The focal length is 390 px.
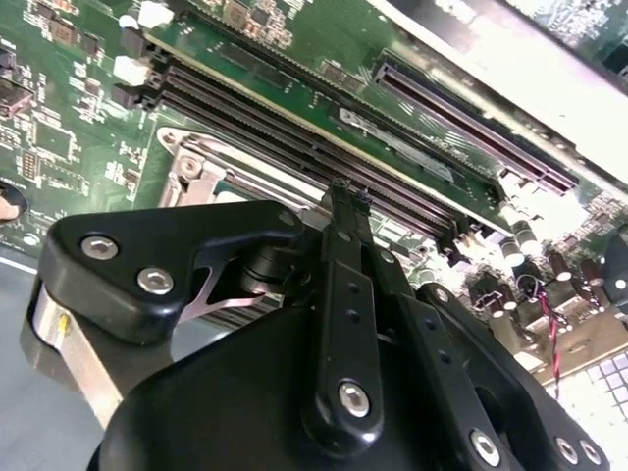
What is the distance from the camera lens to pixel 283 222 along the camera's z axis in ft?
0.360

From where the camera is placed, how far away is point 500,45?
6.4 cm

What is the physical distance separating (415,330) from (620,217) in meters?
0.139

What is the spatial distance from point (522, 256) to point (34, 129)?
22.0 centimetres

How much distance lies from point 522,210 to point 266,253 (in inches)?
4.84

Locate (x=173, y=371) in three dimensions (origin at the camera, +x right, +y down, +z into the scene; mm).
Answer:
(-22, 22, 61)

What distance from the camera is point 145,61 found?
0.419 feet

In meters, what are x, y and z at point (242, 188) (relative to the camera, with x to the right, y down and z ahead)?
(-0.030, -0.019, 0.170)

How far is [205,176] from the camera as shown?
0.163 meters

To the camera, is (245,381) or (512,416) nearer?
(245,381)

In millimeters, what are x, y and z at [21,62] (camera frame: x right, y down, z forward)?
(-110, -65, 146)

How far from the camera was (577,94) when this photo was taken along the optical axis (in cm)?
6.8

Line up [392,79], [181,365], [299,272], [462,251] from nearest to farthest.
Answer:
[181,365], [299,272], [392,79], [462,251]

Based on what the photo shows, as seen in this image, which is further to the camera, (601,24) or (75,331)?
(601,24)

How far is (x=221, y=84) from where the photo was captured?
0.142 meters

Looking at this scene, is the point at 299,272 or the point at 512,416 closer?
the point at 512,416

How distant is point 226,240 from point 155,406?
0.045m

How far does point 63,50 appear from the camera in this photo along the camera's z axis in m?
0.141

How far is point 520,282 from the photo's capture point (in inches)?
7.17

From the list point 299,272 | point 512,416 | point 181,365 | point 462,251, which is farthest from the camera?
point 462,251

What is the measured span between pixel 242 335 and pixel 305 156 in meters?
0.099

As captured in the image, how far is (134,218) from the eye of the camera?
0.274 feet

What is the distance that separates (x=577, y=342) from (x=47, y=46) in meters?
0.258
